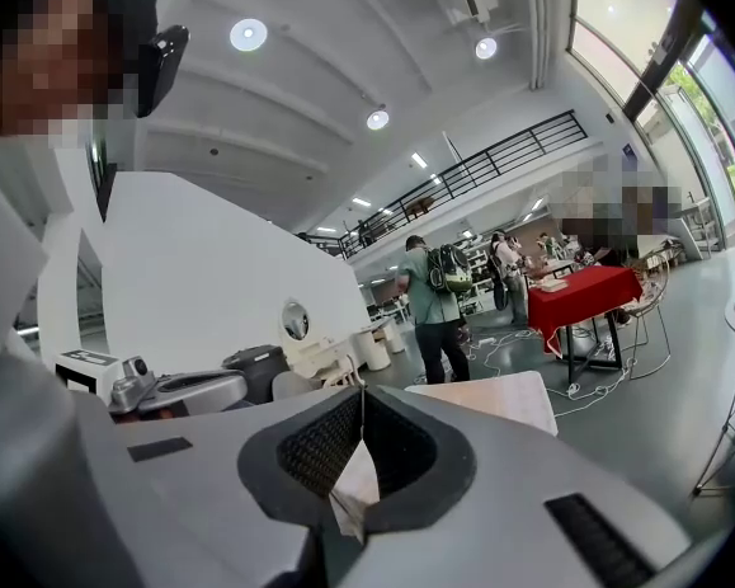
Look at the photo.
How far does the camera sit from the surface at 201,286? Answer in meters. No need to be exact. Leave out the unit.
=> 1.77
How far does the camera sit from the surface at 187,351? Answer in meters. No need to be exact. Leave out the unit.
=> 1.48
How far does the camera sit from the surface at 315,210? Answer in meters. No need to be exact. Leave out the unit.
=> 6.69
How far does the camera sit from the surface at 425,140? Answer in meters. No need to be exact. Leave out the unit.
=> 4.40
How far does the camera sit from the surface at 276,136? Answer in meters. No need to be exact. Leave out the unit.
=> 3.92
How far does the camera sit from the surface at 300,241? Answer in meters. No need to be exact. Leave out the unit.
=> 3.10
